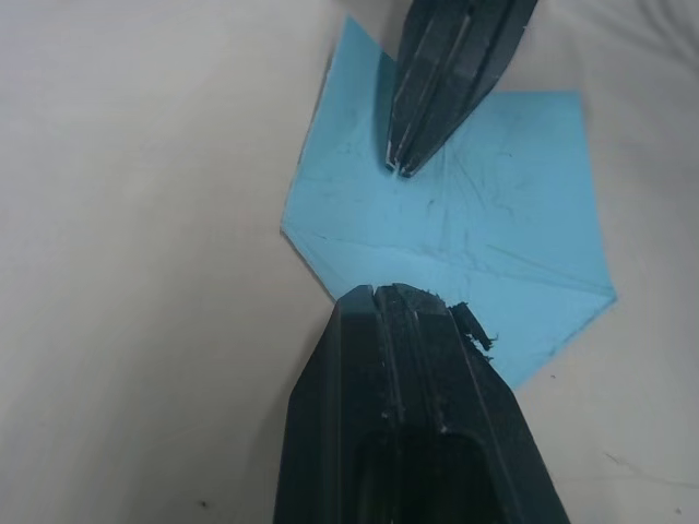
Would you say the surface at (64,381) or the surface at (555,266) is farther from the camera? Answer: the surface at (555,266)
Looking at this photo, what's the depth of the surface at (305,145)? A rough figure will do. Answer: 0.12 meters
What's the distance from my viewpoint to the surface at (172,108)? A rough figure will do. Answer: 0.13 meters
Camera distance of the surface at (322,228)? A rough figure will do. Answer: 0.11 meters
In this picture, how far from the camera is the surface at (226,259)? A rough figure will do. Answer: 0.11 meters
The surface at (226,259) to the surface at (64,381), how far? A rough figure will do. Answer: 0.04 meters
